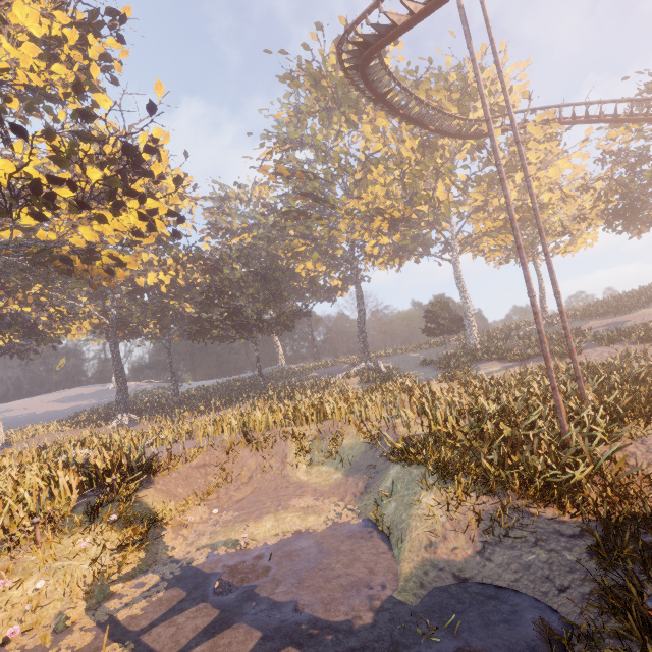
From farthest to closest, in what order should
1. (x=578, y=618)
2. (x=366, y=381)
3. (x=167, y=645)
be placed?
(x=366, y=381), (x=167, y=645), (x=578, y=618)

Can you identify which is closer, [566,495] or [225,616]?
[225,616]

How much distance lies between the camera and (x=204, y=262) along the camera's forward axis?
138 feet

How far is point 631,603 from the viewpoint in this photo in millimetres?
4391

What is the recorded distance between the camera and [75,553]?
26.5 feet

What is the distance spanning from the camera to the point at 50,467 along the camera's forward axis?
12680 mm

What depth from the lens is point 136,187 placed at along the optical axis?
1816cm

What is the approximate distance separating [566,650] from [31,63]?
31503mm

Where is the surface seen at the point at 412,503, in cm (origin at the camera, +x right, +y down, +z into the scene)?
(205, 422, 775)

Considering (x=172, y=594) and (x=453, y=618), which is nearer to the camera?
(x=453, y=618)

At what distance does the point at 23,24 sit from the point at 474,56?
2305 cm

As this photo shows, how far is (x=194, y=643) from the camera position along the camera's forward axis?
5707 millimetres

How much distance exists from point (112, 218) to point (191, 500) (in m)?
17.3

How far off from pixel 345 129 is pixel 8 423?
69724mm

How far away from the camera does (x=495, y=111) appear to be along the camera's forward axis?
110 ft

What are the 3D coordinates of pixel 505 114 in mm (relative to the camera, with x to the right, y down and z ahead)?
(15823, -18602, 28688)

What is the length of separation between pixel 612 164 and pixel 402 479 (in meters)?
40.1

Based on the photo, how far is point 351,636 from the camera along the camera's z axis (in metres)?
5.33

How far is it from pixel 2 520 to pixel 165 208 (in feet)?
52.1

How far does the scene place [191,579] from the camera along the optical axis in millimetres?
7676

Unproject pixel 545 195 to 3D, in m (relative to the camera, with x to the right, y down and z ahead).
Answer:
(22.67, -13.52, 33.66)

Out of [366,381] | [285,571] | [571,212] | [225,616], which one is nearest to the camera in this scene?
[225,616]

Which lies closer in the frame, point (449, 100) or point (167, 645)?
point (167, 645)
